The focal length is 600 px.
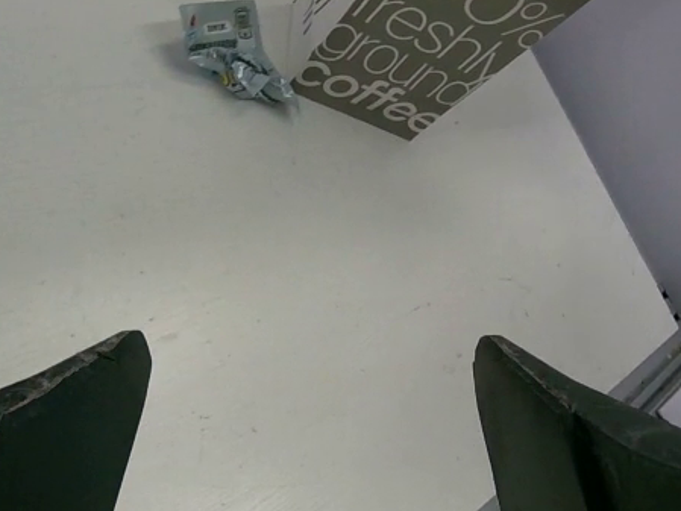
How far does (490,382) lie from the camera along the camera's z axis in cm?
13.5

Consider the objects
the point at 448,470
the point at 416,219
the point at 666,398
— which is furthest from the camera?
the point at 666,398

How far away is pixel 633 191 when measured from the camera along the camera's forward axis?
2.404 ft

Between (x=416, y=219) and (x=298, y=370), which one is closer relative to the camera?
(x=298, y=370)

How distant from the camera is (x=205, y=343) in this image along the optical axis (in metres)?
0.38

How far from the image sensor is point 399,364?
450 millimetres

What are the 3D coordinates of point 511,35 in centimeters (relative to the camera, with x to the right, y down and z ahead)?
(12.1, -15.6, 42.9)

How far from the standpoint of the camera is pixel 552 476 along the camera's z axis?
0.10m

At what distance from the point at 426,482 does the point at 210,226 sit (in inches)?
9.42

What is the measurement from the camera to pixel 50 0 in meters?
0.40

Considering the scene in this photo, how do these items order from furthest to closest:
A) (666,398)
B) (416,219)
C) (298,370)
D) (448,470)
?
(666,398) → (416,219) → (448,470) → (298,370)

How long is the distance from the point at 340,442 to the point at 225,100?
263 mm

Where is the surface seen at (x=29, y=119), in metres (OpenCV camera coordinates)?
(-0.193, -0.085, 0.367)

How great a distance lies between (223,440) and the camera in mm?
359

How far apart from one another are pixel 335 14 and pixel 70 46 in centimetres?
18.3

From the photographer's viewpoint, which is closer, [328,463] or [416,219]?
[328,463]

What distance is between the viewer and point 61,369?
0.11 meters

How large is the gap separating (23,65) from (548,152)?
51.3cm

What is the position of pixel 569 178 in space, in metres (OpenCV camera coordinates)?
(0.253, -0.085, 0.664)

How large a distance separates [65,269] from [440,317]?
285 mm

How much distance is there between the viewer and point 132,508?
0.32 meters

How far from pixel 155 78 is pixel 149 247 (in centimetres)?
13.1

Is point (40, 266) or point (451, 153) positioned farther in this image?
point (451, 153)
